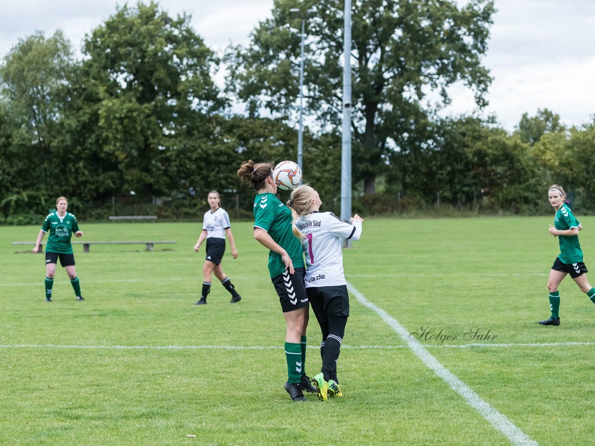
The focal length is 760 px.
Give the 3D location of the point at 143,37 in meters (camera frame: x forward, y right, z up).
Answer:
(51.09, -10.30, 12.45)

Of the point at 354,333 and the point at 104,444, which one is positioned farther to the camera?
the point at 354,333

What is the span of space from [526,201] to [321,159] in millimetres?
16322

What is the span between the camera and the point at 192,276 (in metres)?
16.6

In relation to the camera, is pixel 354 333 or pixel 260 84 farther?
pixel 260 84

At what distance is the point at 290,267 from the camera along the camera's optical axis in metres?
5.99

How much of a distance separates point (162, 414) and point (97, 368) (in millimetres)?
1876

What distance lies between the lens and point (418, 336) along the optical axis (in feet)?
29.0

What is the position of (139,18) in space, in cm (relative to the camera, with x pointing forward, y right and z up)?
(5295, -1100, 1425)

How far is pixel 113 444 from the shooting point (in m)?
4.83

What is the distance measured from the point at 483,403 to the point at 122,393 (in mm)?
2869

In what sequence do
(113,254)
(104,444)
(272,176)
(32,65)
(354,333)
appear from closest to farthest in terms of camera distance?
1. (104,444)
2. (272,176)
3. (354,333)
4. (113,254)
5. (32,65)

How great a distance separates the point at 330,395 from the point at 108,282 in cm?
1027

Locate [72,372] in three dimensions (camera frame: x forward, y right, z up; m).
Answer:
(7.10, -2.10, -1.39)

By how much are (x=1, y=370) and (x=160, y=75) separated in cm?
4553

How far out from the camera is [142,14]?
5290cm

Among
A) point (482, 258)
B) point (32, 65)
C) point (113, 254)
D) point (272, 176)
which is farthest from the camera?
point (32, 65)

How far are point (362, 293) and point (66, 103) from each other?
4362 cm

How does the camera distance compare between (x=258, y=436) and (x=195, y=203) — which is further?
(x=195, y=203)

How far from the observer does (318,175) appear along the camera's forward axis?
52.2 meters

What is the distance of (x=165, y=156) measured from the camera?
52891 millimetres

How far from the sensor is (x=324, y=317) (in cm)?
640

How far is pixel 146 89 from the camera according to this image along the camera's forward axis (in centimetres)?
5284
